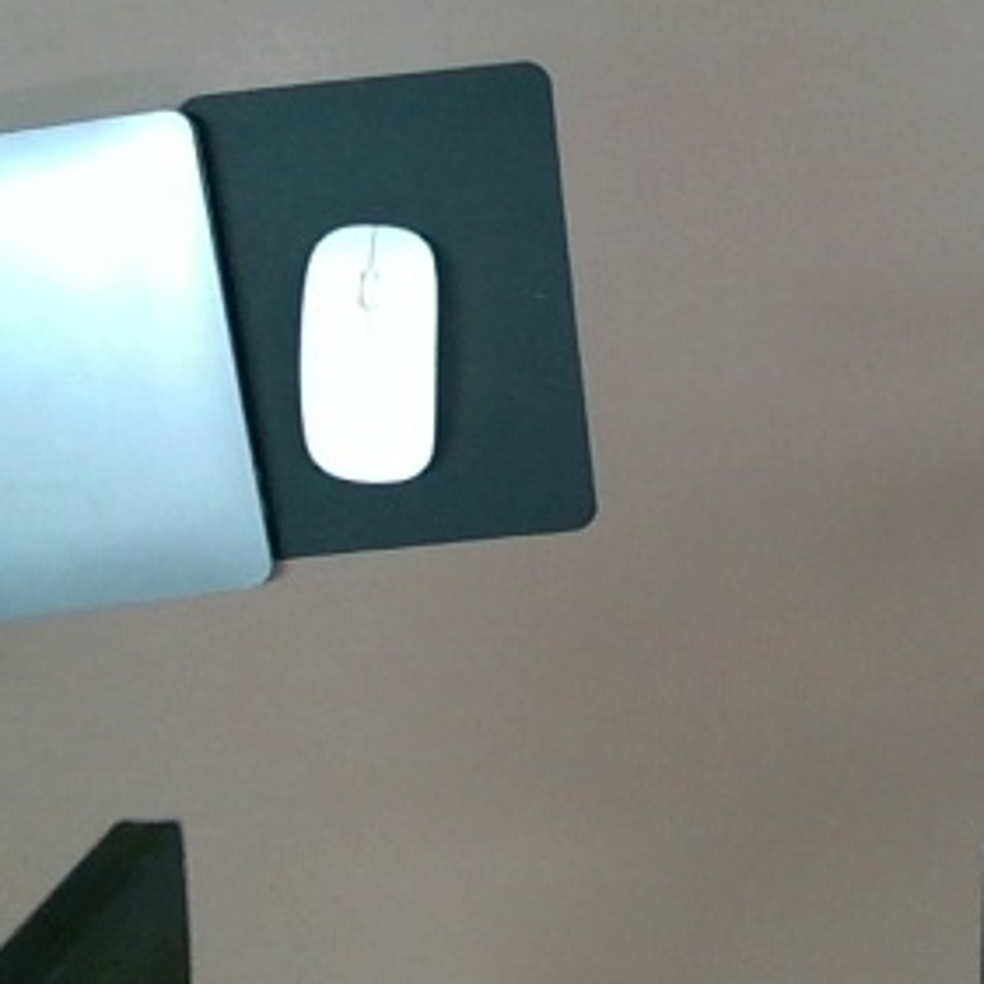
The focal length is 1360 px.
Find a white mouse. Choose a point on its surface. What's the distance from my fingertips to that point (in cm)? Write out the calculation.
Where the fingertips would meet: pixel (584, 895), depth ≈ 16.4 cm
White mouse: pixel (372, 281), depth ≈ 57.9 cm
Forward = object depth − fingertip depth = 57.9 − 16.4 = 41.5 cm
Right of the fingertips ≈ -11.6 cm
Down from the fingertips ≈ -10.5 cm
Total distance = √(forward² + right² + down²) = √(41.5² + (-11.6)² + (-10.5)²) = 44.4 cm
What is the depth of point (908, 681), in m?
0.63
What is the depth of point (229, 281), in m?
0.59
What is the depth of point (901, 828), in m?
0.64
